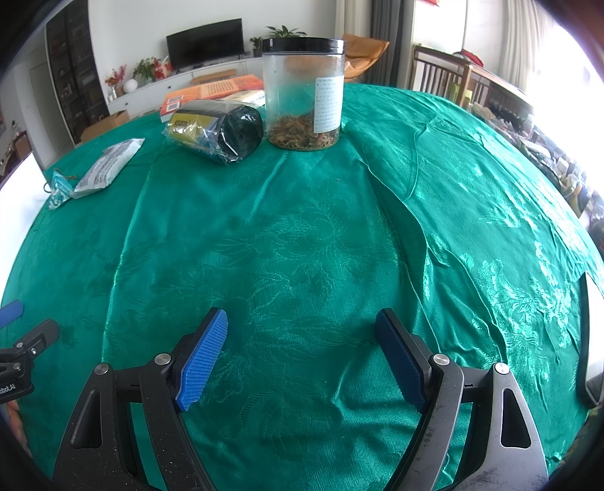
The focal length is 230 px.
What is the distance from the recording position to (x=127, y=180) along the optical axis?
0.705 feet

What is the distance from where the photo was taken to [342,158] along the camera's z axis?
0.215m

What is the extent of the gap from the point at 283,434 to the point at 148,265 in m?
0.138

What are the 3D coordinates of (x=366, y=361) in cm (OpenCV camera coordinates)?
(3.4, 5.6, 10.4)

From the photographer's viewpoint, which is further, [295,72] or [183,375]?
[295,72]

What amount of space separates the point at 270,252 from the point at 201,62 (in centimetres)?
294.8

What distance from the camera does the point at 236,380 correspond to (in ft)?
0.324

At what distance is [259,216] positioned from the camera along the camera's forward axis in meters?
0.167

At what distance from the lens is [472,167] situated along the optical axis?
0.223 meters

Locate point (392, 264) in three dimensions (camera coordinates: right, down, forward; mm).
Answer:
(58, 9, 138)

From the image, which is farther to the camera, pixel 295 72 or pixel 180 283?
pixel 295 72

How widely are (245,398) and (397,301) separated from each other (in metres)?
0.096

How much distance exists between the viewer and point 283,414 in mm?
89

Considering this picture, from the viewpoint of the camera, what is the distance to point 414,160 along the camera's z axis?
0.218 meters

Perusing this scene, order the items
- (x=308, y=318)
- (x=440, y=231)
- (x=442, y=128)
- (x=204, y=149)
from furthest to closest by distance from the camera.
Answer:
(x=442, y=128) → (x=204, y=149) → (x=440, y=231) → (x=308, y=318)

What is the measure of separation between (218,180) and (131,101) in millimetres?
3022

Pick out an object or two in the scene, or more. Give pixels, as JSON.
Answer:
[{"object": "black lid", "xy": [303, 45]}]

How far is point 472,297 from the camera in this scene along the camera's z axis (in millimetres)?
120
